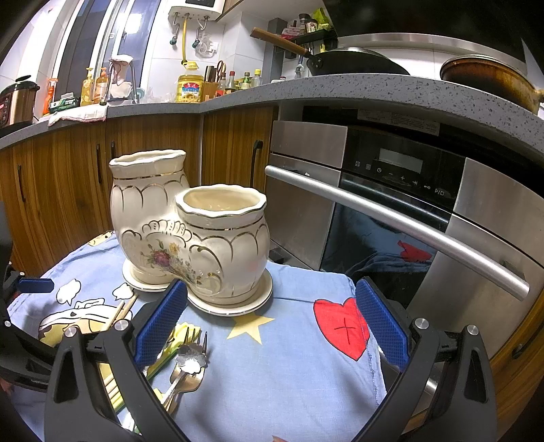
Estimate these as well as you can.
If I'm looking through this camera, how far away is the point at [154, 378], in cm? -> approximately 11.9 centimeters
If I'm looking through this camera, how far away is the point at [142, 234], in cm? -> approximately 16.2 centimeters
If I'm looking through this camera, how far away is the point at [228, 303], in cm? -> approximately 18.7 centimeters
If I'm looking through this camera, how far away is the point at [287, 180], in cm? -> approximately 37.2 centimeters
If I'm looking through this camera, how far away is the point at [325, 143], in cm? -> approximately 34.1 centimeters
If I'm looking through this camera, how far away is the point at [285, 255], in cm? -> approximately 48.9 centimeters
